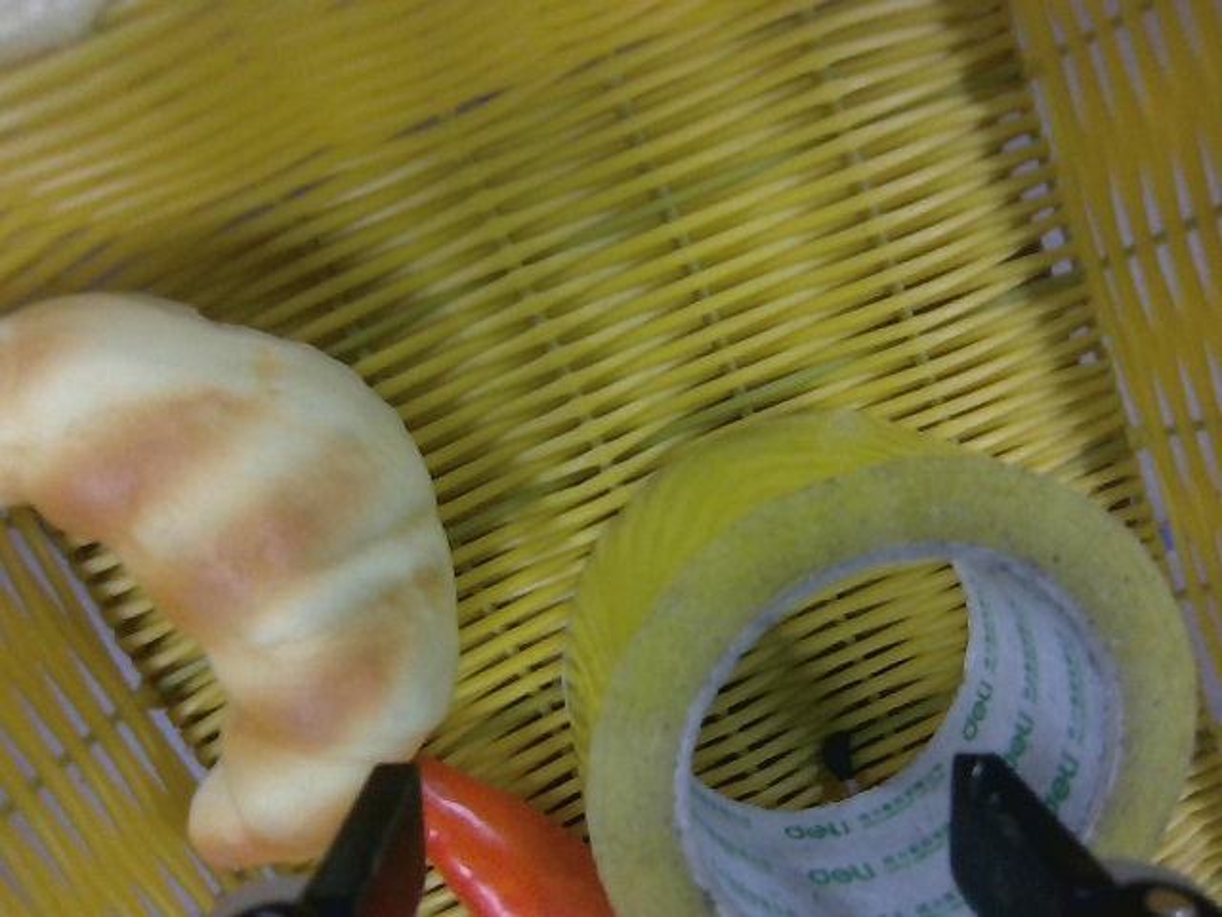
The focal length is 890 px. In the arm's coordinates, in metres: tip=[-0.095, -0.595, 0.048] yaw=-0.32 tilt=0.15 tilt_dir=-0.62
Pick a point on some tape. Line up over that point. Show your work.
Tape: pixel (774, 511)
Going straight down, the gripper lands at: (681, 781)
Offset right in the picture ≈ 0.012 m
Offset up in the picture ≈ 0.052 m
Picture right, in the arm's axes = (cos(yaw), sin(yaw)) = (cos(-0.32), sin(-0.32)) = (0.949, -0.315)
Picture up, in the arm's axes = (-sin(yaw), cos(yaw)) = (0.315, 0.949)
Move = offset right × picture right + offset up × picture up = 0.012 × (0.949, -0.315) + 0.052 × (0.315, 0.949) = (0.028, 0.046) m
Goal = tip + move = (-0.095, -0.595) + (0.028, 0.046) = (-0.067, -0.549) m
Length of the move = √(0.028² + 0.046²) = 0.054 m
Already lined up (within 0.02 m)? 0.054 ≥ 0.02, so no
